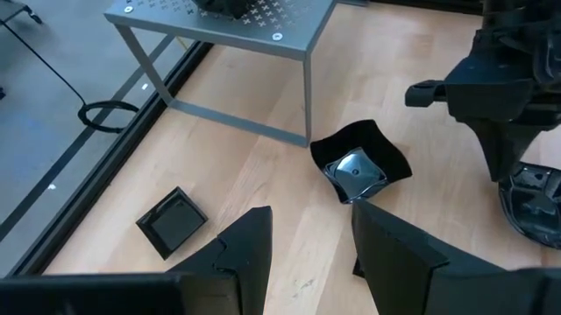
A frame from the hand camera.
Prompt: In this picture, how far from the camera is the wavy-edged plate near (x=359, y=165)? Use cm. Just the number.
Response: 34.3

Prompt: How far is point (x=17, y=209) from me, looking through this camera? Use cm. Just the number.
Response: 135.5

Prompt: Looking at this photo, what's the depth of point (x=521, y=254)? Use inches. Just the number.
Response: 10.9

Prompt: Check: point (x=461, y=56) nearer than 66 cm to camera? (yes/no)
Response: Yes.

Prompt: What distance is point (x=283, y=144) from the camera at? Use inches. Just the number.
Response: 14.7

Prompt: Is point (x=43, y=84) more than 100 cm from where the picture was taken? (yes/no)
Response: Yes.

